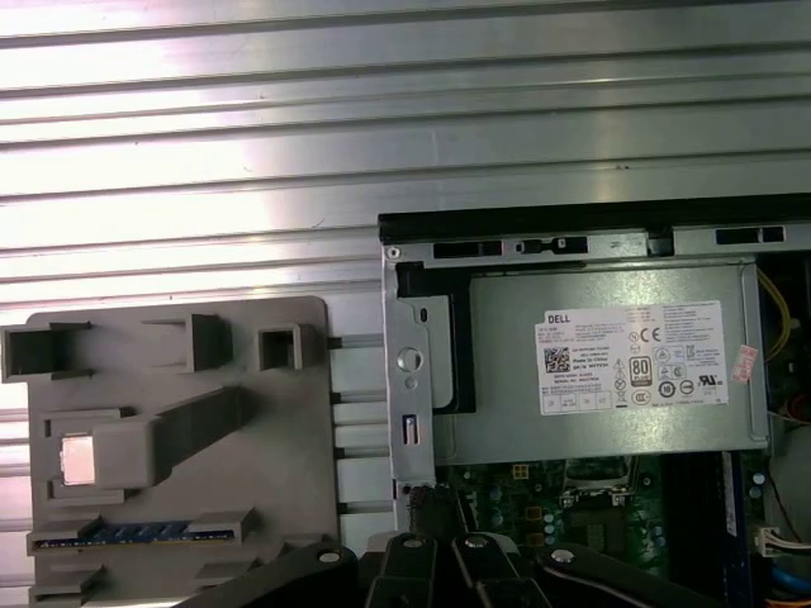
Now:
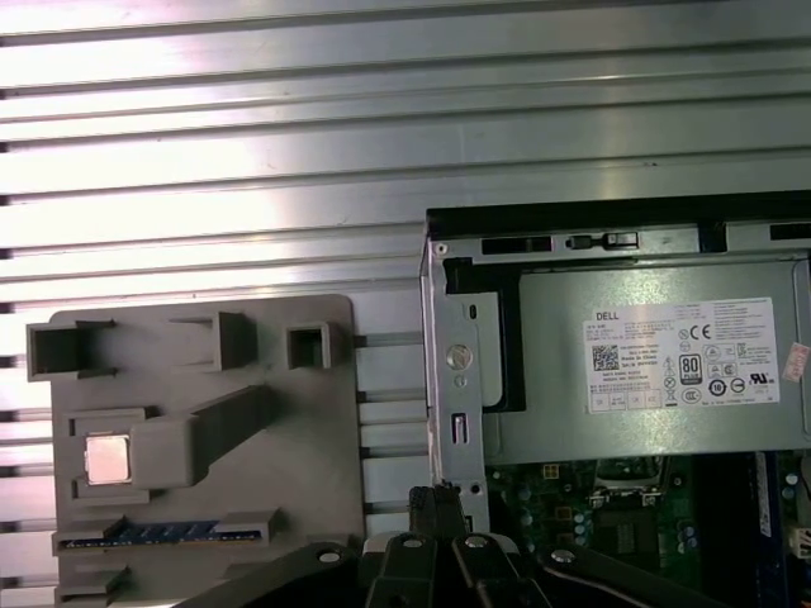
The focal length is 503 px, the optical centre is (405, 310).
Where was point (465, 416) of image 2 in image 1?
[416, 417]
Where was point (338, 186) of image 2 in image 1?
[313, 189]
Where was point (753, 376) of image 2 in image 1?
[702, 378]
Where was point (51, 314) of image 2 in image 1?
[28, 316]
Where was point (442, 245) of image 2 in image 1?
[395, 249]
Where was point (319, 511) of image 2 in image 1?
[294, 510]
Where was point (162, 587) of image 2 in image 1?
[138, 586]
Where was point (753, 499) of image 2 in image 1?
[720, 499]
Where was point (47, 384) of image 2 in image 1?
[23, 385]
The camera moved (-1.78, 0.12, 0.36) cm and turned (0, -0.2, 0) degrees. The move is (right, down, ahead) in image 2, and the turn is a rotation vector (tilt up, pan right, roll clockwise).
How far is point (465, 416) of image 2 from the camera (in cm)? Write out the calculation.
Match in image 1: (416, 417)
Lens distortion: small
Without the rotation = (416, 417) rotated by (0, 0.2, 0) degrees = (418, 417)
Disparity in x = 418 - 465 = -47 px
Pixels from centre = 418 - 405 = 13 px
Depth = (focal length * move right - pixels from centre * move ahead) / disparity = (503 * (-1.78) - 13 * 0.36) / (-47) = (-895.34 - 4.68) / (-47) = -900.02 / (-47) = 19.1 cm
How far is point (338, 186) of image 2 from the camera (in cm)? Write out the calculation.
Match in image 1: (313, 189)
Lens distortion: small
Without the rotation = (313, 189) rotated by (0, 0.2, 0) degrees = (315, 189)
Disparity in x = 315 - 338 = -23 px
Pixels from centre = 315 - 405 = -90 px
Depth = (focal length * move right - pixels from centre * move ahead) / disparity = (503 * (-1.78) - (-90) * 0.36) / (-23) = (-895.34 - (-32.4)) / (-23) = -862.94 / (-23) = 37.5 cm
